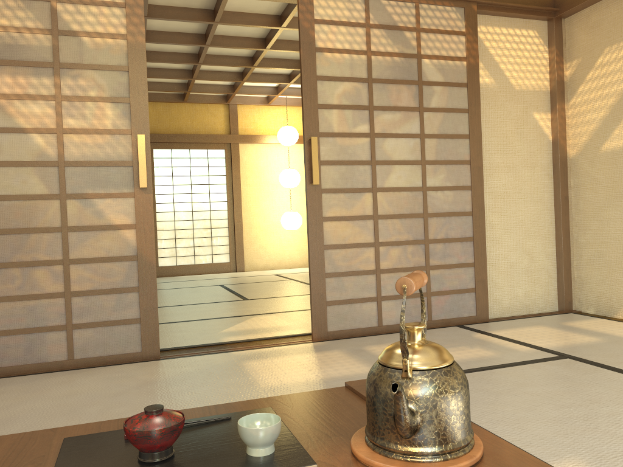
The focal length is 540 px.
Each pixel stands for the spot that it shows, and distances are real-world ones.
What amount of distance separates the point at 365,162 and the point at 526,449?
2.21 metres

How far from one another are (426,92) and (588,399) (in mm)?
2283

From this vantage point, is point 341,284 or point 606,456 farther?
point 341,284

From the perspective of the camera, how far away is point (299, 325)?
3.96m

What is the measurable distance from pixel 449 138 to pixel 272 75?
487 cm

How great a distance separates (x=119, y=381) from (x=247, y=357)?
27.5 inches

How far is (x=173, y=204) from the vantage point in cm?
900

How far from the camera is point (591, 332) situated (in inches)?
130

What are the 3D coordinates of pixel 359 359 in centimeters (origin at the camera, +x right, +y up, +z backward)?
(26, -68, -289)

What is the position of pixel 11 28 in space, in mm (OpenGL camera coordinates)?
(-1609, 1100, -2890)

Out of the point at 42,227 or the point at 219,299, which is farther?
the point at 219,299

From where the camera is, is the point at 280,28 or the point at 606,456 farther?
the point at 280,28

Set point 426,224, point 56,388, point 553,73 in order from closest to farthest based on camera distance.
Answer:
1. point 56,388
2. point 426,224
3. point 553,73

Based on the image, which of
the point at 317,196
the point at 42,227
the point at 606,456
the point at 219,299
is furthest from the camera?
the point at 219,299

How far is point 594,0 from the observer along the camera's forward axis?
12.4 ft

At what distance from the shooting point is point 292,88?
890 cm

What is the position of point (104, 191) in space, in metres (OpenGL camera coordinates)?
(-1.17, 0.23, -3.04)

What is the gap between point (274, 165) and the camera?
9.55 meters

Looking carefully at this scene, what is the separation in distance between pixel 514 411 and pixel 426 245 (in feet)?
5.79

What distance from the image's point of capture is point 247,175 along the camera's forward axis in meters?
9.40

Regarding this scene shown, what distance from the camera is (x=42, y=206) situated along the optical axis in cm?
294

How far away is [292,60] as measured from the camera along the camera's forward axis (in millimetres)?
7394

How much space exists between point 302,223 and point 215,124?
7.51ft
